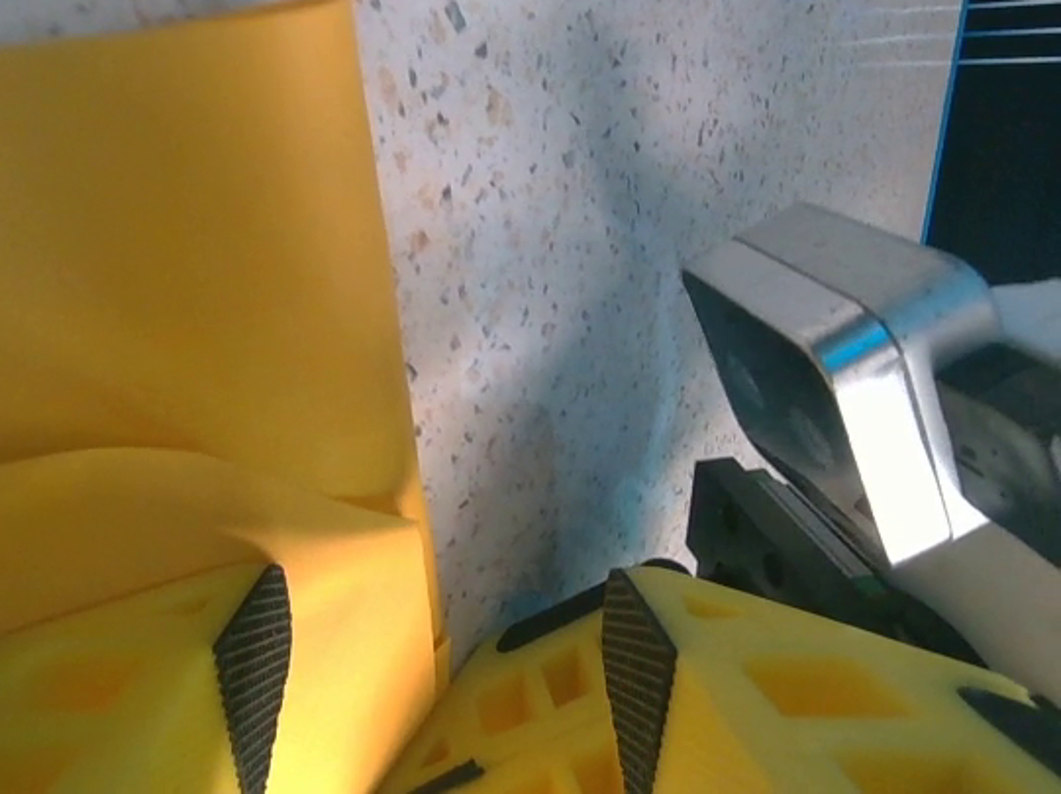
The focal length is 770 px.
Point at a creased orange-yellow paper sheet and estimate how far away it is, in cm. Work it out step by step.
Location: (104, 249)
Opposite edges: (101, 37), (122, 591)
Span in pixels = √((122 - 101)² + (591 - 37)²) = 554 px
Physical span ≈ 5.6 cm
Distance from the camera = focal length · physical span / span in pixels = 770 · 5.6 / 554 = 7.8 cm
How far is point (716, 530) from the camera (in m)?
0.159
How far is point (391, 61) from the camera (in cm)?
10.1
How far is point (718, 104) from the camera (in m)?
0.190
